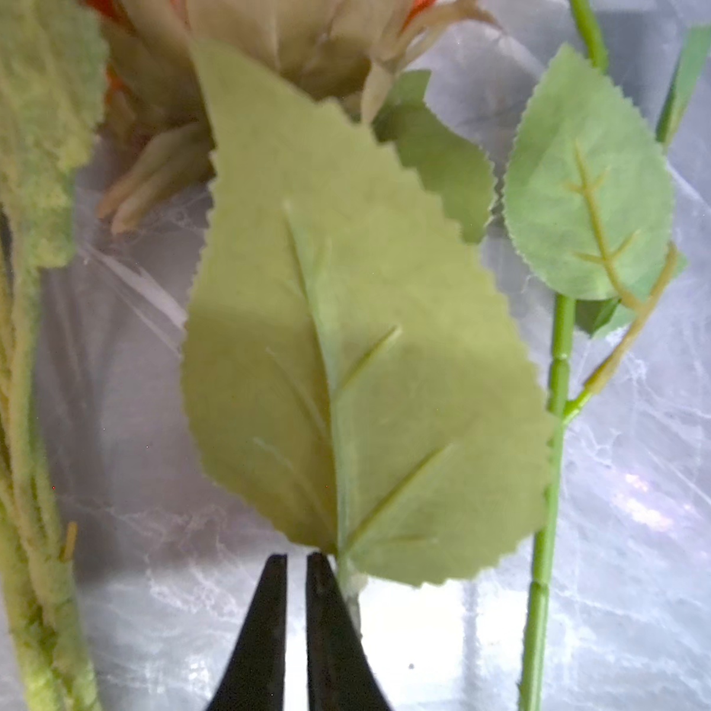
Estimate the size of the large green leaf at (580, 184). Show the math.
Physical span ≈ 4.8 cm
Endpoints: (525, 112), (648, 272)
Span in pixels = √((648 - 525)² + (272 - 112)²) = 202 px
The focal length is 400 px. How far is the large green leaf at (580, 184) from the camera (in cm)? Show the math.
Distance from the camera = focal length × physical span / span in pixels = 400 × 4.8 / 202 = 9.5 cm
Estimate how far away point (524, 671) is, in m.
0.124
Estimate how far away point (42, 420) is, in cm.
11.1
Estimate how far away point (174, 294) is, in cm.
11.4
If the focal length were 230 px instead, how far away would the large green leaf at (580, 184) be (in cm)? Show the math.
Distance from the camera = focal length × physical span / span in pixels = 230 × 4.8 / 202 = 5.5 cm
